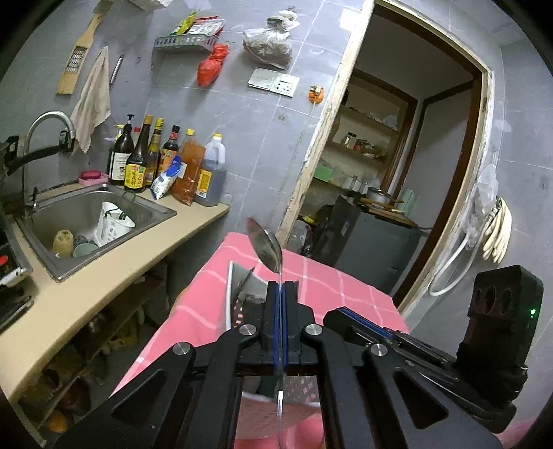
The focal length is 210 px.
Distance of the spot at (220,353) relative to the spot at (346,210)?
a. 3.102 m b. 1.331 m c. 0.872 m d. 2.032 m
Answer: b. 1.331 m
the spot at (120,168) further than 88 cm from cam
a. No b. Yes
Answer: a. No
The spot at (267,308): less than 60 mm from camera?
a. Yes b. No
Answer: b. No
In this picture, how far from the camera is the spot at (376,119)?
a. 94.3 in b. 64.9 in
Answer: b. 64.9 in
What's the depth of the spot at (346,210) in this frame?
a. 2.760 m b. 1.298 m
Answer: b. 1.298 m
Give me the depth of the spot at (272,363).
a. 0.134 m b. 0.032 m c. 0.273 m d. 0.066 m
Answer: d. 0.066 m
